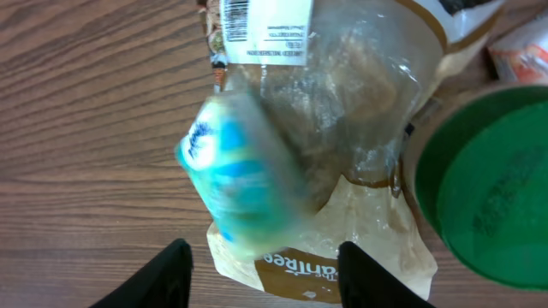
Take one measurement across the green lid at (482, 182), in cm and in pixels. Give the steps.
Physical span ≈ 6.1 cm
Endpoints: (482, 97), (482, 274)
Span in pixels = 274 − 97 = 177 px
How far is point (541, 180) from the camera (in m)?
0.083
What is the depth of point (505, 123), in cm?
8.1
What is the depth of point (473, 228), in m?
0.092
